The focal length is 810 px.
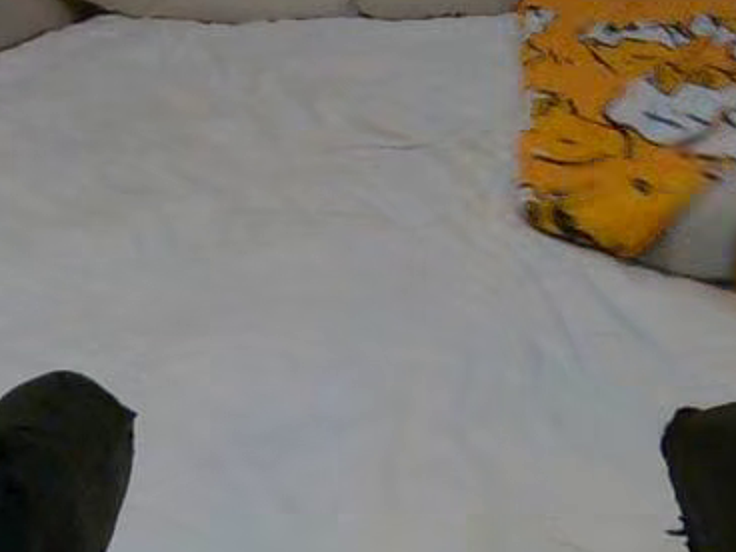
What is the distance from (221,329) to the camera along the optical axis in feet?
1.53

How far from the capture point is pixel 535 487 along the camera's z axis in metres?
0.35

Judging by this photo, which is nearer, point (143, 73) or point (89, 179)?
point (89, 179)

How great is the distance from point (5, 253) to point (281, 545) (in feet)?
1.16

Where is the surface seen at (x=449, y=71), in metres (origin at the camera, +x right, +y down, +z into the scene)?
(0.089, -0.225, 0.931)

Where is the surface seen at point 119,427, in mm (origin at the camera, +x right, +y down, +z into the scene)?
(-31, 19, 98)

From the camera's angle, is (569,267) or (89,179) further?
(89,179)

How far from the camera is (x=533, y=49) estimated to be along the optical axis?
37.63 inches

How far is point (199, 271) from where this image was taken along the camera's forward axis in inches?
21.06

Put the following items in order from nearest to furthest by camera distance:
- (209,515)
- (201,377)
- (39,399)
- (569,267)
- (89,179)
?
(39,399)
(209,515)
(201,377)
(569,267)
(89,179)

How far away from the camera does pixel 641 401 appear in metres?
0.40

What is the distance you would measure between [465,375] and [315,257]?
0.17 metres

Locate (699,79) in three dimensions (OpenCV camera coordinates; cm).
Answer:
(33.0, -19.5, 84.5)

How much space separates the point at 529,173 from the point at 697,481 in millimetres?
557

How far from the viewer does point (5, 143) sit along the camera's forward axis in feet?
2.55

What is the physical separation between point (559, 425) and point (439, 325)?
10.5cm

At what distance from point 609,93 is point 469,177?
239 mm

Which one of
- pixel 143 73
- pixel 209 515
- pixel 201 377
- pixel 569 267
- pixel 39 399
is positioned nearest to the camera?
pixel 39 399

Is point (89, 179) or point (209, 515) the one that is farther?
point (89, 179)

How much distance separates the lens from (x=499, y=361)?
1.416 ft

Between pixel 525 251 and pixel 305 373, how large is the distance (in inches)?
7.46

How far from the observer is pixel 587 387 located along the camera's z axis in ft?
1.34

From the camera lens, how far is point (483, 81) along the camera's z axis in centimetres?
88.8
